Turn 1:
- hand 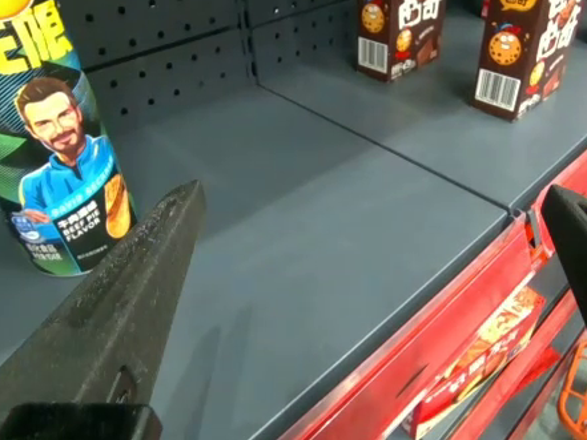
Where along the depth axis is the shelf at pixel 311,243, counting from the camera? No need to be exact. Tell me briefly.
Depth: 251 millimeters.
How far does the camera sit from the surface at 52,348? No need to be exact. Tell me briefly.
Somewhere near 75 millimeters.
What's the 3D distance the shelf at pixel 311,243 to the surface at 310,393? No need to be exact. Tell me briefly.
The distance is about 90 millimeters.
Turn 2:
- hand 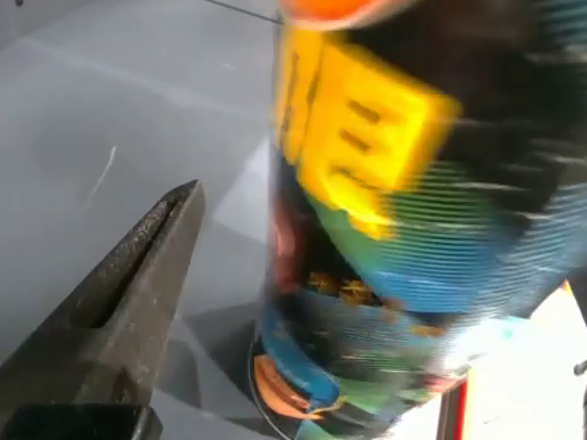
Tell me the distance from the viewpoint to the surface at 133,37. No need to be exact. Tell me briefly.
It's 294 millimeters away.
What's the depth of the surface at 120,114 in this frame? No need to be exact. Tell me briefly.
Estimated at 237 millimeters.
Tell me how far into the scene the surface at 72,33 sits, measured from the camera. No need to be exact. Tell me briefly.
Roughly 291 millimeters.
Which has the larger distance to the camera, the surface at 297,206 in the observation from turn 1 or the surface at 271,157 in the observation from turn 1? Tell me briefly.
The surface at 271,157 in the observation from turn 1, by depth.
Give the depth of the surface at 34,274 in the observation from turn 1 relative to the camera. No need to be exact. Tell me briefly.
About 256 millimeters.
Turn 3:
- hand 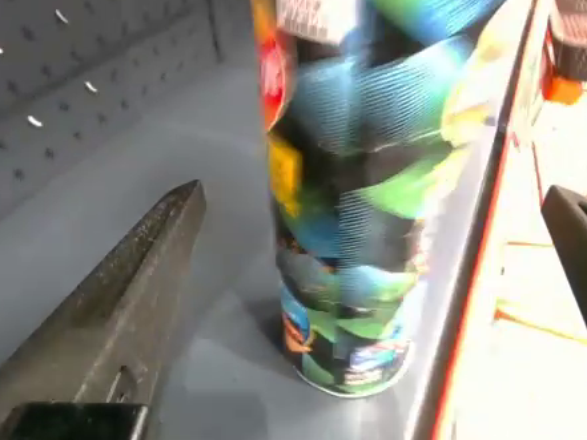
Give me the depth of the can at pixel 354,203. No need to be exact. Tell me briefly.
The depth is 112 millimeters.
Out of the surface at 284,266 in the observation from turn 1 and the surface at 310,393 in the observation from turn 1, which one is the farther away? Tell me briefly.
Farther: the surface at 284,266 in the observation from turn 1
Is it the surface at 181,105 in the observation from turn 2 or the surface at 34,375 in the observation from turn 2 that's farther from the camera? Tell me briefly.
Probably the surface at 181,105 in the observation from turn 2.
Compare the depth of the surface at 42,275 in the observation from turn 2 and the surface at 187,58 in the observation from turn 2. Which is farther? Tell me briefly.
That's the surface at 187,58 in the observation from turn 2.
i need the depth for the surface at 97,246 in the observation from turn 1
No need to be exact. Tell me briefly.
Its depth is about 261 millimeters.
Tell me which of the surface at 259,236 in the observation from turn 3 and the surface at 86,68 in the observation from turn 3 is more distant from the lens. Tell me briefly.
I'd go with the surface at 86,68 in the observation from turn 3.
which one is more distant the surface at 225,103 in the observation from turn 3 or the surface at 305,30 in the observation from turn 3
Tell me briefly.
The surface at 225,103 in the observation from turn 3 is further away.
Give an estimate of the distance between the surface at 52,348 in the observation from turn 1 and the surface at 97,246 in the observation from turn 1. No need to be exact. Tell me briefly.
Around 200 millimeters.
